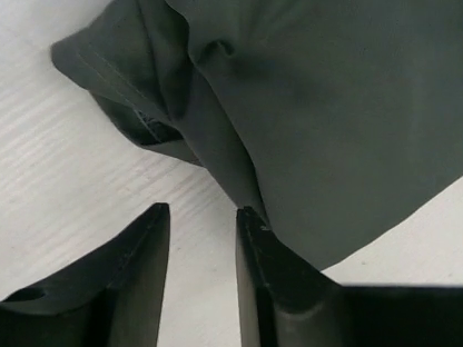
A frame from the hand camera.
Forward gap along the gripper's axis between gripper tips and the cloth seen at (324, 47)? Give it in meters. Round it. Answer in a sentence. The cloth is 0.07 metres ahead.
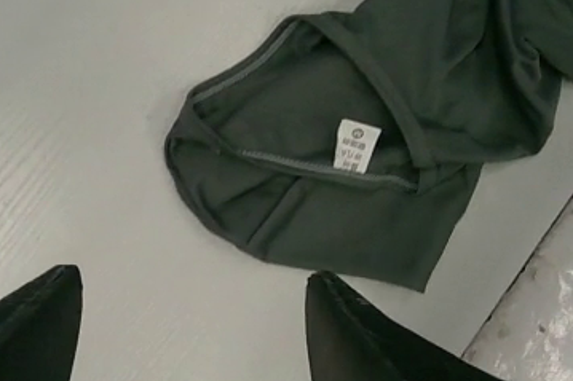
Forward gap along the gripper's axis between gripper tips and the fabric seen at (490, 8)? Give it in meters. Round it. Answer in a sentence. The fabric seen at (490, 8) is 0.28 metres ahead.
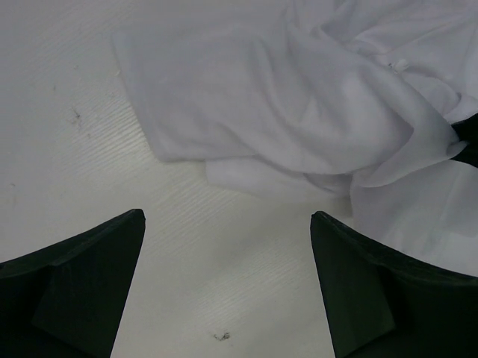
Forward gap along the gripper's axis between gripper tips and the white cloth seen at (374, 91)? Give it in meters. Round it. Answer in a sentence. The white cloth is 0.09 metres ahead.
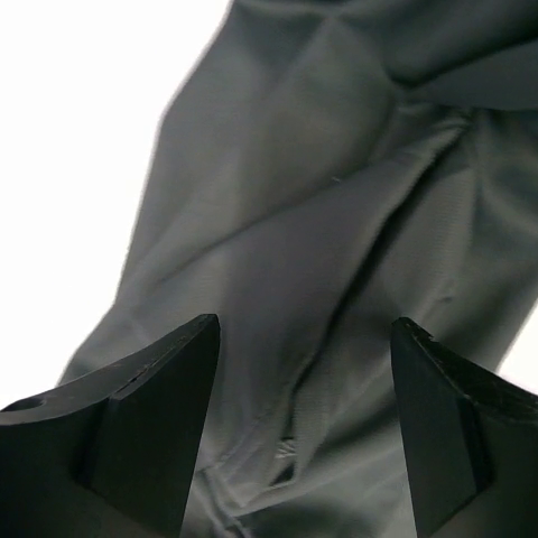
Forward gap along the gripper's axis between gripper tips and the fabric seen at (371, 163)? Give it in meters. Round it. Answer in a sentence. The fabric is 0.05 metres ahead.
